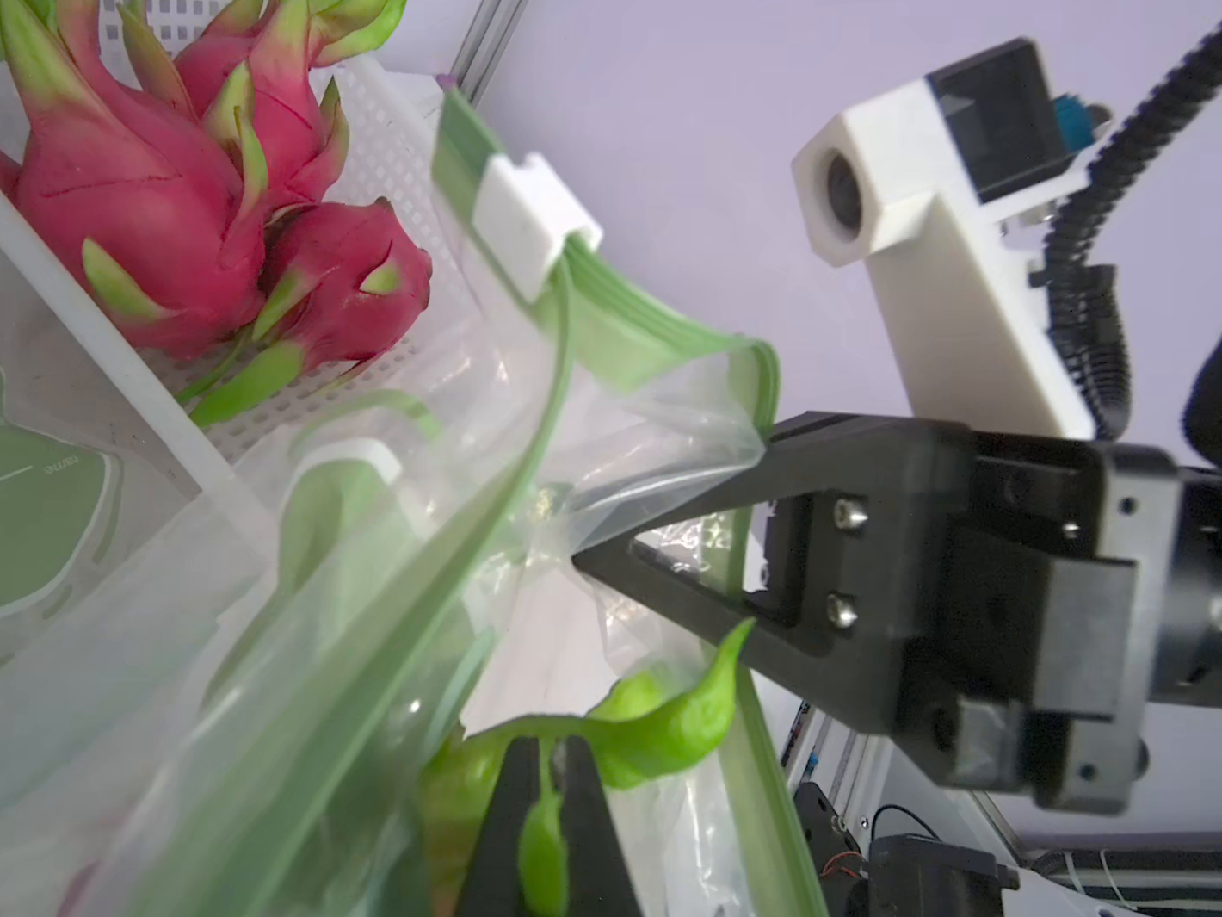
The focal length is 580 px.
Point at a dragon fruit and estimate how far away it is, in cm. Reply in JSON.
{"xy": [351, 269], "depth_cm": 33.4}
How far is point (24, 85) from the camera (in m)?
0.220
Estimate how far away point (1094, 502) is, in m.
0.104
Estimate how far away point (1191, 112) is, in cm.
12.0
